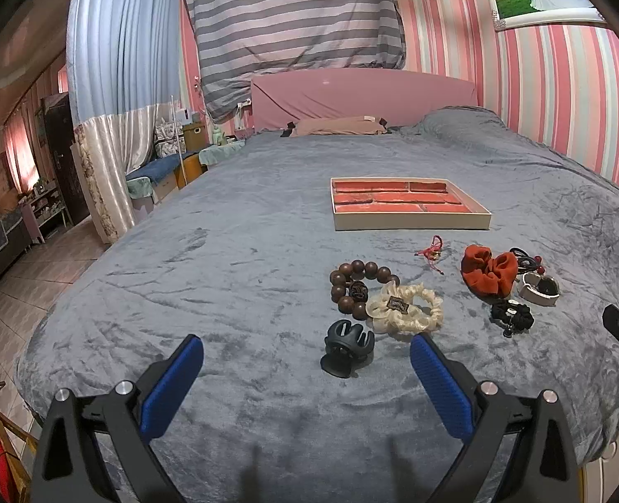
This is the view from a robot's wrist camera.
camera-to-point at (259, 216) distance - 0.547 meters.
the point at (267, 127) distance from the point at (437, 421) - 2.196 meters.
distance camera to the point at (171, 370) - 0.075 meters.
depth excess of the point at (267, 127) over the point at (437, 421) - 1.785 meters.
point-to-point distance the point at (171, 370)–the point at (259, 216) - 0.491 meters.
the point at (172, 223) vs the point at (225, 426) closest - The point at (225, 426).
